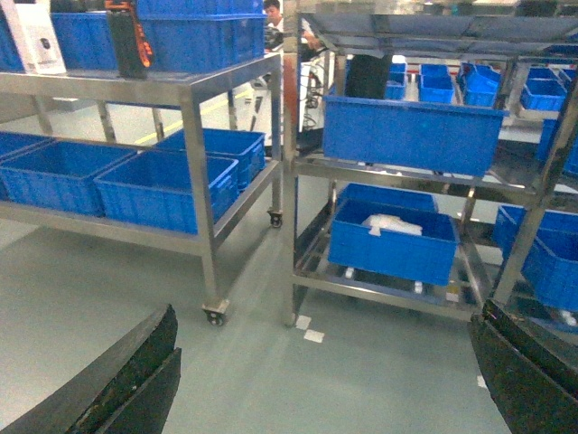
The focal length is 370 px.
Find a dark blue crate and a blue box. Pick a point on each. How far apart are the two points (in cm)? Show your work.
Dark blue crate: pixel (422, 258), depth ≈ 122.6 cm
Blue box: pixel (147, 192), depth ≈ 124.3 cm
Offset across the image ≈ 95.6 cm
Depth offset = 124.3 - 122.6 = 1.7 cm
Total distance = √(offset across the image² + depth offset²) = √(95.6² + 1.7²) = 95.6 cm
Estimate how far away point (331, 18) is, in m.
0.92
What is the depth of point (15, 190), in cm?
142.9
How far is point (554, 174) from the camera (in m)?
0.88
